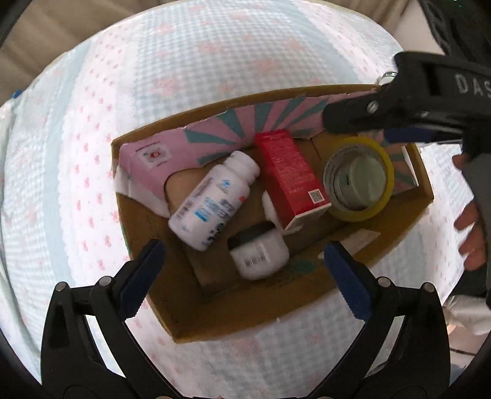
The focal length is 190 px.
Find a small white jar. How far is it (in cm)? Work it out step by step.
Position in the image: (258, 249)
Endpoints: (234, 262), (283, 240)
Span in the image = √((283 − 234)² + (262 − 240)²) = 54 px
Real span ≈ 4.9 cm
Distance from the camera = focal length × real span ÷ span in the image = 190 × 4.9 ÷ 54 = 17.2 cm
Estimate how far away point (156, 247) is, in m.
0.097
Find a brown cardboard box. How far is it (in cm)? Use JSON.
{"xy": [186, 309], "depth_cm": 13.7}
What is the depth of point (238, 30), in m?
0.287
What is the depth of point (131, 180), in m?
0.137
